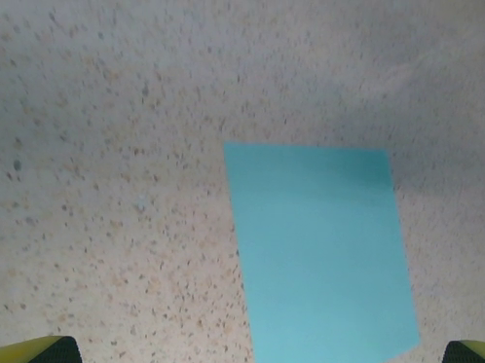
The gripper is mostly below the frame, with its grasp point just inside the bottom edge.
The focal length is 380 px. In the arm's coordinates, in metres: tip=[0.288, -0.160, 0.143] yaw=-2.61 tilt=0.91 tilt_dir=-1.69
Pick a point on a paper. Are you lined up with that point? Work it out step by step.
Paper: pixel (323, 262)
Spot straight below the gripper: (104, 322)
Gap right in the image ≈ 0.163 m
Gap up in the image ≈ 0.041 m
Image right, in the arm's axes = (cos(yaw), sin(yaw)) = (cos(-2.61), sin(-2.61)) = (-0.862, -0.507)
Image up, in the arm's axes = (-sin(yaw), cos(yaw)) = (0.507, -0.862)
Move = gap right × image right + gap up × image up = 0.163 × (-0.862, -0.507) + 0.041 × (0.507, -0.862) = (-0.120, -0.118) m
Target = tip + move = (0.288, -0.160) + (-0.120, -0.118) = (0.168, -0.278) m
Length of the move = √((-0.120)² + (-0.118)²) = 0.168 m
Lined up (within 0.02 m)? 0.168 ≥ 0.02, so no
